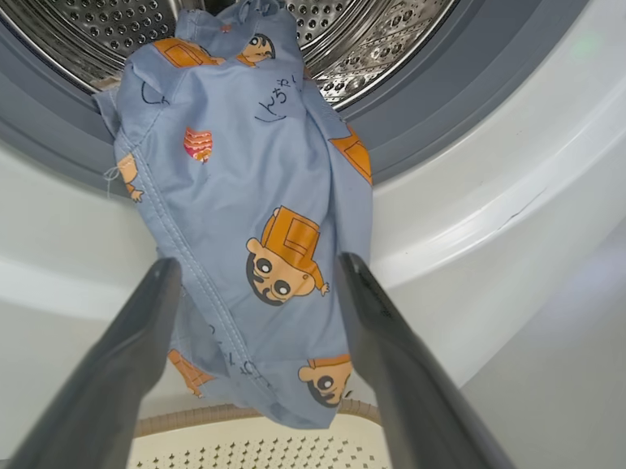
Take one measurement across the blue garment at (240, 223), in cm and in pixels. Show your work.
True span ≈ 11.1 cm
Edges: (158, 247), (369, 186)
Apparent span = √((369 - 158)² + (247 - 186)²) = 220 px
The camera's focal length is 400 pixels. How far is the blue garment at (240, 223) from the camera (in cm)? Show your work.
Depth = focal length × true span / apparent span = 400 × 11.1 / 220 = 20.2 cm
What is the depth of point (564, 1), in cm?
18.3
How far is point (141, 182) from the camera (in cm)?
18.0
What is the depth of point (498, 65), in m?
0.21
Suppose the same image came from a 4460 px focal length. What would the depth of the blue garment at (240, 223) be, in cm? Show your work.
Depth = focal length × true span / apparent span = 4460 × 11.1 / 220 = 225.0 cm
